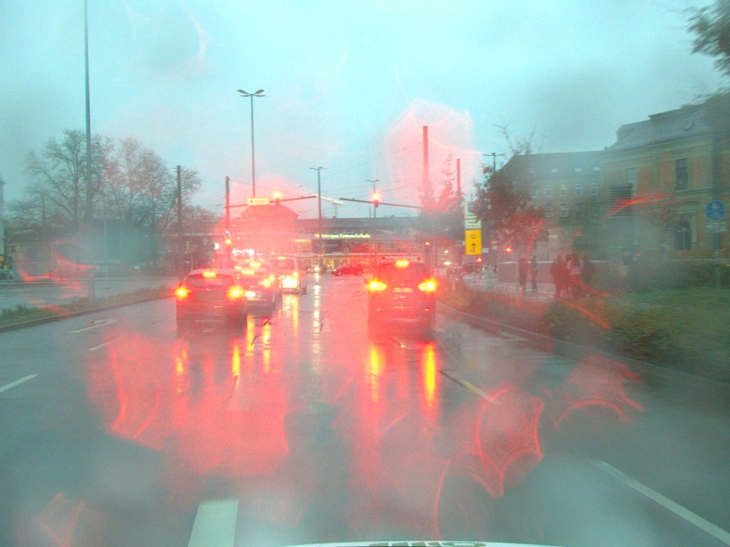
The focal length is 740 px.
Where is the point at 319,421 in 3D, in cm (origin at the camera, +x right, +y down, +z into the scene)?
(-45, 142, 744)

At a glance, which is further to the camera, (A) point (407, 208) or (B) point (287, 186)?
(B) point (287, 186)

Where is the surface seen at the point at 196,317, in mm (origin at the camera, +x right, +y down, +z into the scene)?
(-4233, 1051, 18716)

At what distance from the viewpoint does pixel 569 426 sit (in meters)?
7.20

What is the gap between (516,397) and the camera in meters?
26.2

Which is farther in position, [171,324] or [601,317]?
[171,324]

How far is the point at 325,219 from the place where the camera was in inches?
2031

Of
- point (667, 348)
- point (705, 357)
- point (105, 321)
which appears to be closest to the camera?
point (705, 357)

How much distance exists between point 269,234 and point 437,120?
87.5 feet

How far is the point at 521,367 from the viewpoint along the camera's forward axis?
2636 centimetres

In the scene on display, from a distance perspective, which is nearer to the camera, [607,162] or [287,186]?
[287,186]

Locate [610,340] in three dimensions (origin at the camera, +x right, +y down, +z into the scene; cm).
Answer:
(428, 111, 1271)

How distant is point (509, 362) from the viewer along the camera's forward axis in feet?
86.9

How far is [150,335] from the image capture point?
18.5m

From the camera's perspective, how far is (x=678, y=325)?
11.1 meters

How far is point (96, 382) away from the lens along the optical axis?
9.97 metres

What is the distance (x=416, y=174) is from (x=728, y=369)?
18.3m

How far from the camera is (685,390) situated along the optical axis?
10552mm

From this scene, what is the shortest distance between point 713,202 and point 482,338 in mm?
8997

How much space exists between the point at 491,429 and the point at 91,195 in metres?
17.3

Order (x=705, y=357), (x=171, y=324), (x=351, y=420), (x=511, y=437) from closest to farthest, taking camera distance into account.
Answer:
(x=351, y=420) → (x=705, y=357) → (x=171, y=324) → (x=511, y=437)

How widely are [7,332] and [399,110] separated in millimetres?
14783

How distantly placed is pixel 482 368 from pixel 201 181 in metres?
29.7
